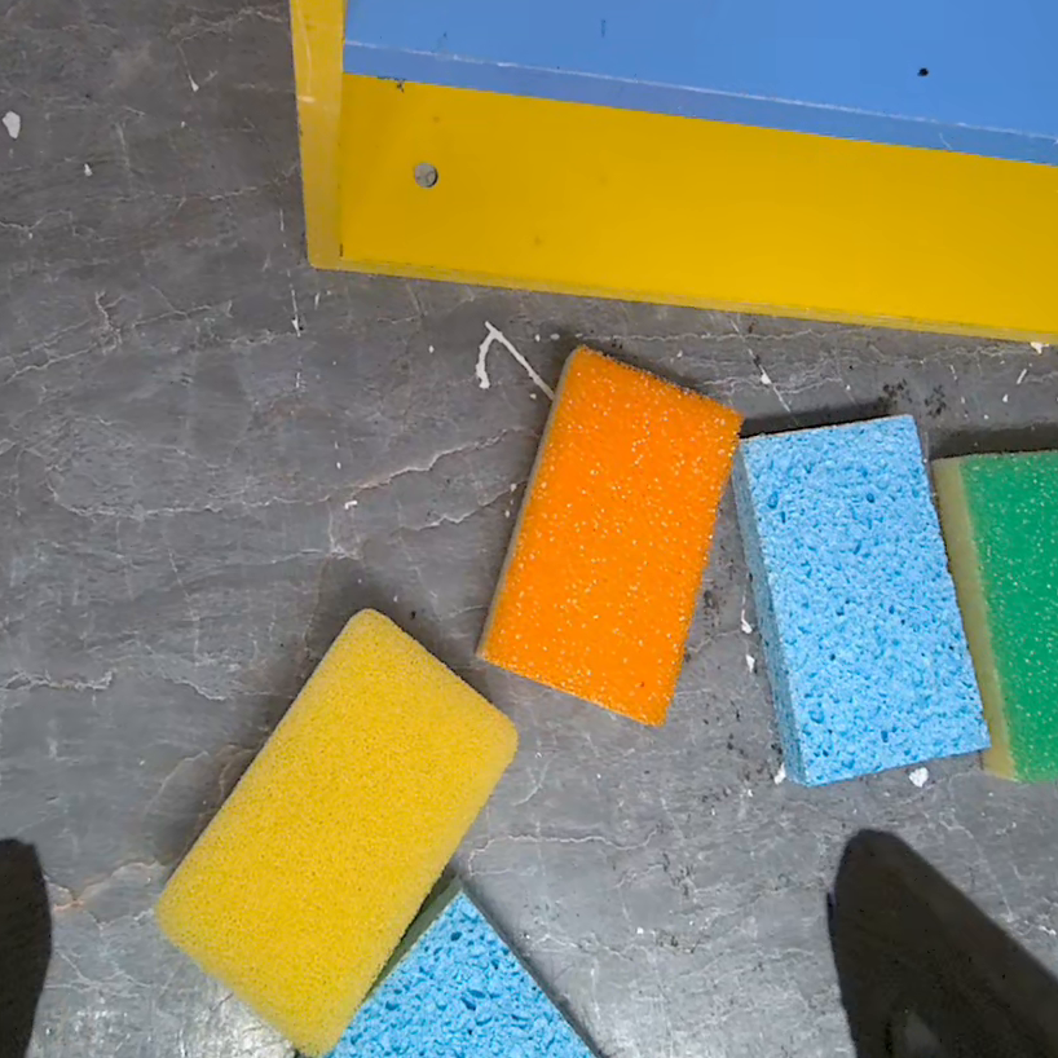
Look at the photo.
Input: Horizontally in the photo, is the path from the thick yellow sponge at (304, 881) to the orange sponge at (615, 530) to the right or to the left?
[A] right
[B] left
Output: A
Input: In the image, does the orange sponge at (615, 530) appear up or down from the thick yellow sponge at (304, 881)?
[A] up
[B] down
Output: A
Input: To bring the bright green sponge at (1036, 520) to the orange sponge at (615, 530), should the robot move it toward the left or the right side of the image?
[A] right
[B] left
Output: B
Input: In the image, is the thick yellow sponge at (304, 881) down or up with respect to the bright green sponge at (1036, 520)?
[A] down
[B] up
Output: A
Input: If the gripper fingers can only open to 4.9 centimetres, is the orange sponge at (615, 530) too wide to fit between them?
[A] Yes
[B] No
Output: A
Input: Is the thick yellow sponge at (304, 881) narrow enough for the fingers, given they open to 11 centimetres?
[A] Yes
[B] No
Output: A
